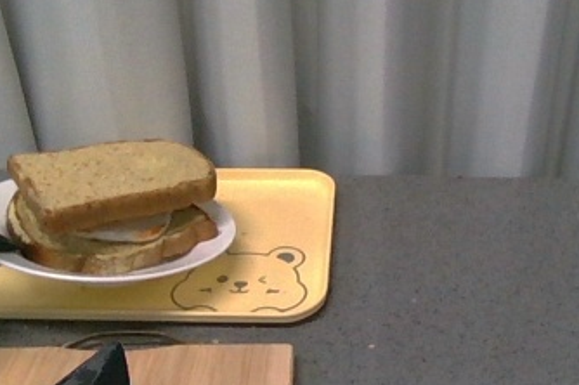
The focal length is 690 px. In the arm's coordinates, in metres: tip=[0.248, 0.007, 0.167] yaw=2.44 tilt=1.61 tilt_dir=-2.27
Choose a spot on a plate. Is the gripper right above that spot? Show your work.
Plate: at (193, 259)
Spot straight below the gripper: below the picture
Gap right in the picture ≈ -0.125 m
Gap up in the picture ≈ 0.356 m
Picture right, in the arm's axes = (cos(yaw), sin(yaw)) = (cos(2.44), sin(2.44)) = (-0.764, 0.645)
Picture up, in the arm's axes = (-sin(yaw), cos(yaw)) = (-0.645, -0.764)
Move = gap right × picture right + gap up × picture up = -0.125 × (-0.764, 0.645) + 0.356 × (-0.645, -0.764) = (-0.134, -0.353) m
Goal = tip + move = (0.248, 0.007) + (-0.134, -0.353) = (0.114, -0.346) m
Distance to move = √((-0.134)² + (-0.353)²) = 0.378 m
Lined up (within 0.02 m)? 0.378 ≥ 0.02, so no
